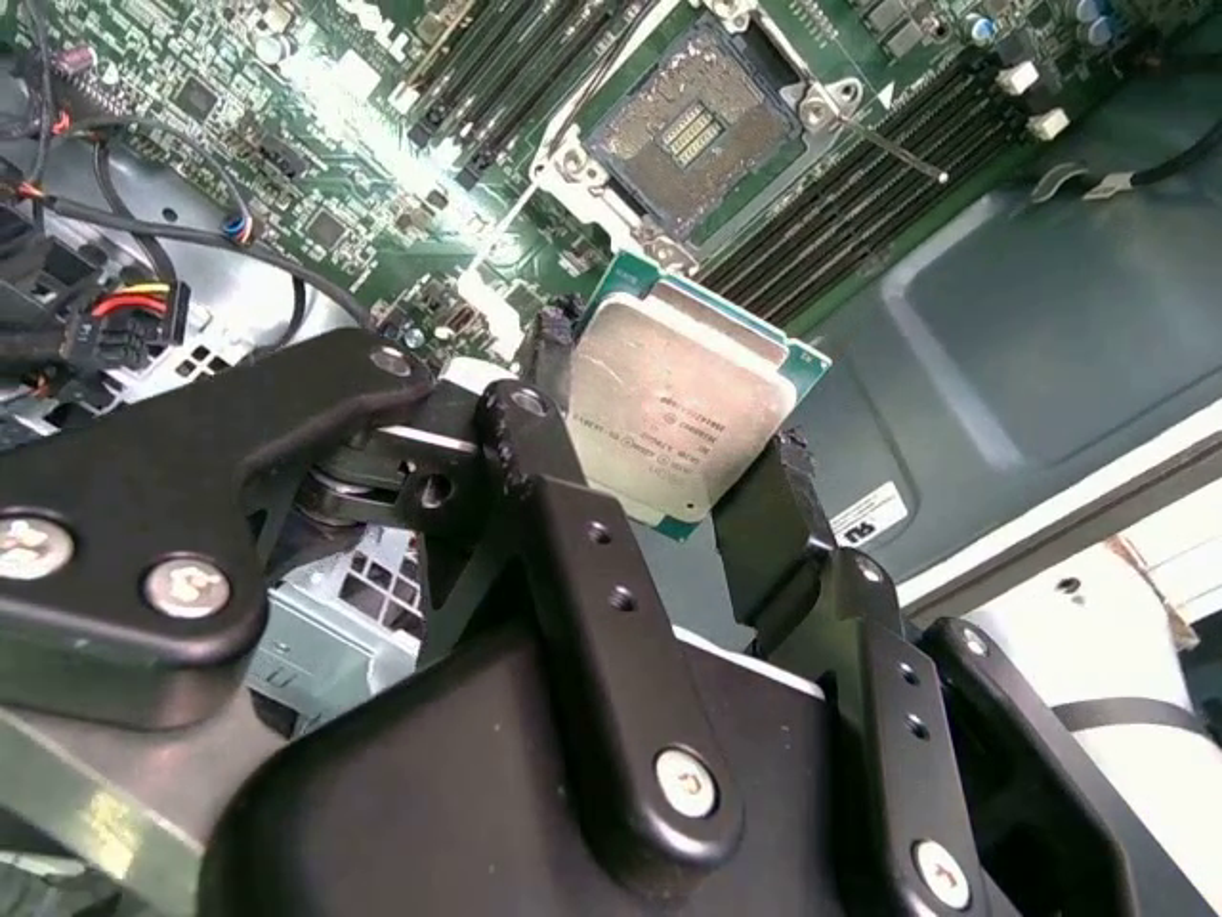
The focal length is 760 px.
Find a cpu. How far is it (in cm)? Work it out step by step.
Location: (678, 411)
Edge pixels: (573, 348), (760, 453)
Apparent size = √((760 − 573)² + (453 − 348)²) = 214 px
Actual size ≈ 4.3 cm
Distance from the camera = focal length × actual size ÷ apparent size = 760 × 4.3 ÷ 214 = 15.3 cm
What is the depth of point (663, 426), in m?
0.147
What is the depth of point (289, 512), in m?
0.099
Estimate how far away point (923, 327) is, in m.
0.263
